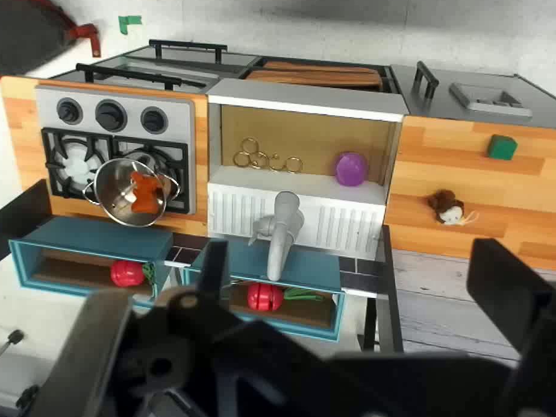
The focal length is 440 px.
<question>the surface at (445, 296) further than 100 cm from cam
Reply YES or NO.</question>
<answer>NO</answer>
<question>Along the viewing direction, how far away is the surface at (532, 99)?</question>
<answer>About 86.0 cm</answer>
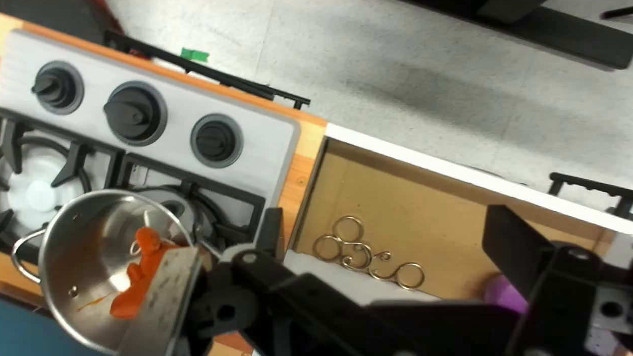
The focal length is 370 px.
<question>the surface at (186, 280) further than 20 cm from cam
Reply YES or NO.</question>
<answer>NO</answer>
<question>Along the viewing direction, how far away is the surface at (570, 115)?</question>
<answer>About 84.9 cm</answer>
